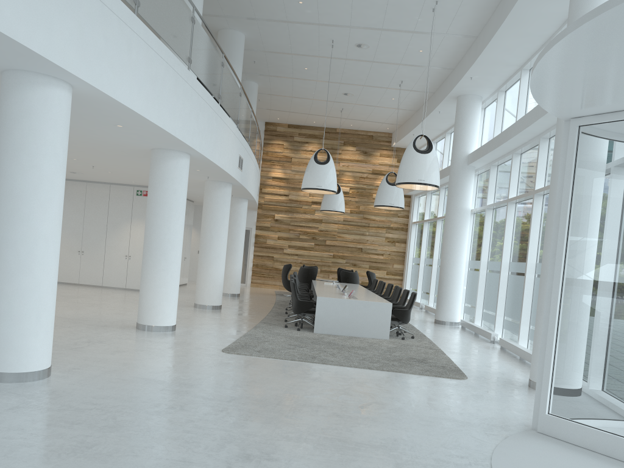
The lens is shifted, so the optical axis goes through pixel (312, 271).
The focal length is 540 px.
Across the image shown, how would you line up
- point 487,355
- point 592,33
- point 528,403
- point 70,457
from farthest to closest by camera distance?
point 487,355
point 528,403
point 70,457
point 592,33

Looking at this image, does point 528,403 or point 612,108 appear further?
point 528,403

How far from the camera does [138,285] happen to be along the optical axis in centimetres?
1589

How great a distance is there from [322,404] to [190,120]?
516cm

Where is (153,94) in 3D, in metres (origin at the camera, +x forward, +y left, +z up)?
(7.06, 2.07, 2.31)

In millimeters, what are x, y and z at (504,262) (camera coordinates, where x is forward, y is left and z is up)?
(12099, -4305, 204)

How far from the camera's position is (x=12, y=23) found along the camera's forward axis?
442 cm

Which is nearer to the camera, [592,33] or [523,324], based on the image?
[592,33]

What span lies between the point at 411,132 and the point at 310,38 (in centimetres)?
707

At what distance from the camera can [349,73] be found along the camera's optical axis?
15.1 metres

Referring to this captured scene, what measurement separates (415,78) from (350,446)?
12.8 meters

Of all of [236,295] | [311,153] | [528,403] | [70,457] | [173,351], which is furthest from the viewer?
[311,153]

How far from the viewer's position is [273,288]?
72.2ft

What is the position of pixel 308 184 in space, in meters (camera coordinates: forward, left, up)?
(12.83, 0.08, 2.07)

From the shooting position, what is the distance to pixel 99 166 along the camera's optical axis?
12223mm

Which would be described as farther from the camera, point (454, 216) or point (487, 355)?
point (454, 216)

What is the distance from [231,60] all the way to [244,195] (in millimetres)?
4237

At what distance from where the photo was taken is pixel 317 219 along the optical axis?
21868 millimetres

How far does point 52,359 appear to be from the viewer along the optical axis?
6579mm

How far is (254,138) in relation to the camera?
50.2 feet

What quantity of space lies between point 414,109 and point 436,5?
295 inches

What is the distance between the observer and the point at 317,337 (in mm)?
10190

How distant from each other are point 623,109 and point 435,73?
10392mm
